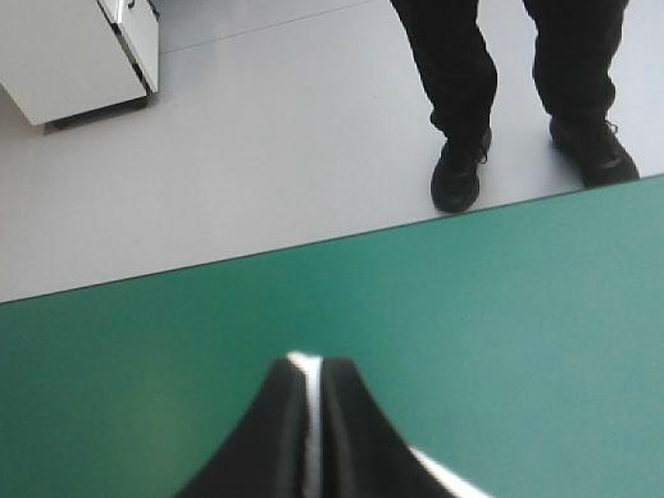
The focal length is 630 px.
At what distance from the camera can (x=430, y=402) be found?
37.5 cm

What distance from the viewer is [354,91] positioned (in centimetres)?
169.9

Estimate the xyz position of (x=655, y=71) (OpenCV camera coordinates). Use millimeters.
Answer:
(722, -399, 1448)

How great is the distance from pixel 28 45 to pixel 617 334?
167.7 cm

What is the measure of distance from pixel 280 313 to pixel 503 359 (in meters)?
0.148

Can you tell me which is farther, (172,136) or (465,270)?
(172,136)

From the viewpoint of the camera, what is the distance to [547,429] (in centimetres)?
35.3

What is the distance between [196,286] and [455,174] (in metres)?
0.943

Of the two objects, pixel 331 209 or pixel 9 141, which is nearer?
pixel 331 209

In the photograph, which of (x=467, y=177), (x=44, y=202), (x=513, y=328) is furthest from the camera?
(x=44, y=202)

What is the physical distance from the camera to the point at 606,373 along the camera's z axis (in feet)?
1.203

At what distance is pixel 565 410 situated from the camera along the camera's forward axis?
0.358 metres

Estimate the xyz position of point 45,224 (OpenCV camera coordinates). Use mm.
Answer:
(-740, -63, 1623)

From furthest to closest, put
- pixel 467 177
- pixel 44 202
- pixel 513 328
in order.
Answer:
pixel 44 202 > pixel 467 177 > pixel 513 328

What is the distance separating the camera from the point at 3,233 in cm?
163.5

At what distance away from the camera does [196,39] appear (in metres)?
2.027

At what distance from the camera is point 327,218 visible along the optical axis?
1.441m

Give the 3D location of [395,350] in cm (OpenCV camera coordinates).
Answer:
(4.0, 6.4, 40.0)

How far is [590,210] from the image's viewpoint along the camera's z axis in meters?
0.438

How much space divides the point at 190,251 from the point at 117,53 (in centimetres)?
62.8

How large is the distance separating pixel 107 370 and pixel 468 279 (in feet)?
0.827

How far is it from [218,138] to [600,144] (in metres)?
0.943
